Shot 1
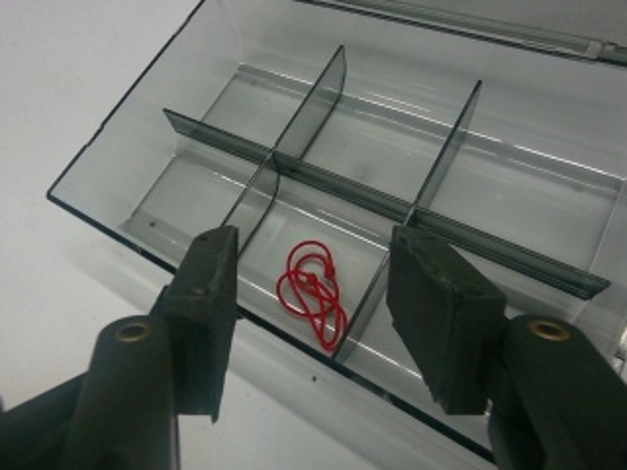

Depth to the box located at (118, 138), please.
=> about 16.8 cm
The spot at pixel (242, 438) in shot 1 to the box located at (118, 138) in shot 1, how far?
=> about 12.6 cm
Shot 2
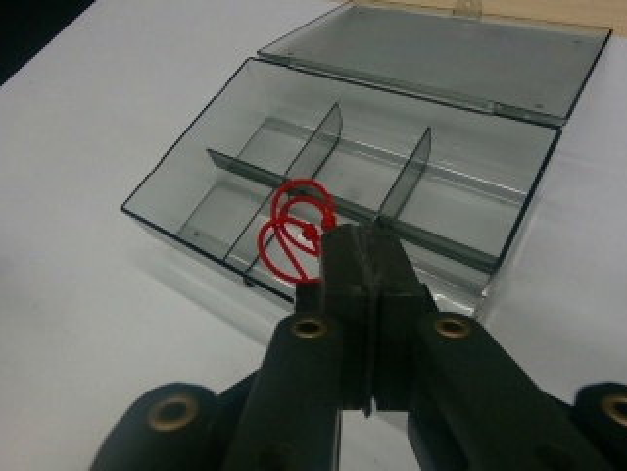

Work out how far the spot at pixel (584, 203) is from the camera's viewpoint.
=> about 20.7 cm
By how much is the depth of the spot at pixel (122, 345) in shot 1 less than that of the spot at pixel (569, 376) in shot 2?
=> 10.9 cm
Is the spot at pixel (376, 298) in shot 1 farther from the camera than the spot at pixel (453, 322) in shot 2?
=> yes
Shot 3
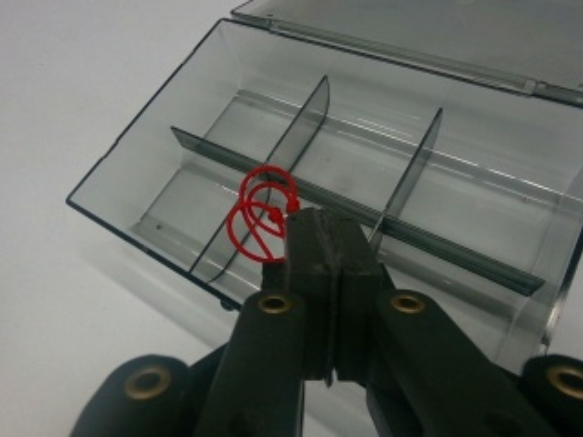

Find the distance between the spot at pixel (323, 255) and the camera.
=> about 8.5 cm
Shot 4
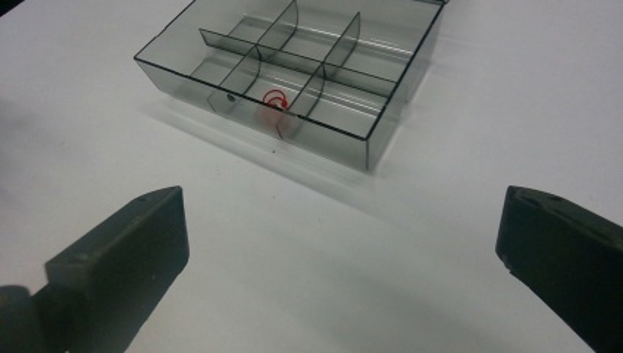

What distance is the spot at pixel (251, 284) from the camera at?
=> about 17.9 cm
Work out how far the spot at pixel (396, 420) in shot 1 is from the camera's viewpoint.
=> about 14.5 cm
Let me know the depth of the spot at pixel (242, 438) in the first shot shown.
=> about 15.0 cm
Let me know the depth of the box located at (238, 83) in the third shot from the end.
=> about 25.8 cm
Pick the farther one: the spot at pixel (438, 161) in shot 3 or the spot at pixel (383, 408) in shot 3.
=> the spot at pixel (438, 161) in shot 3
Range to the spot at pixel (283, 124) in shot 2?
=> about 28.4 cm
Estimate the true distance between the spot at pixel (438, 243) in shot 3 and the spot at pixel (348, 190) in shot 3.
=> about 5.4 cm
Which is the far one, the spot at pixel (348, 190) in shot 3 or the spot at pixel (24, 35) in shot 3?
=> the spot at pixel (24, 35) in shot 3
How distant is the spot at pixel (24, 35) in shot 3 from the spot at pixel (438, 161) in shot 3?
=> about 34.1 cm
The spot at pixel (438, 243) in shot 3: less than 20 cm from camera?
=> yes
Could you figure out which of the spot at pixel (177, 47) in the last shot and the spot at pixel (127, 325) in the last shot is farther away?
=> the spot at pixel (177, 47) in the last shot
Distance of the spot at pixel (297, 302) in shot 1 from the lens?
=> about 16.5 cm
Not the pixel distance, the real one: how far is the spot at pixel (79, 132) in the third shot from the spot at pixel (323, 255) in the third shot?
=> about 23.2 cm
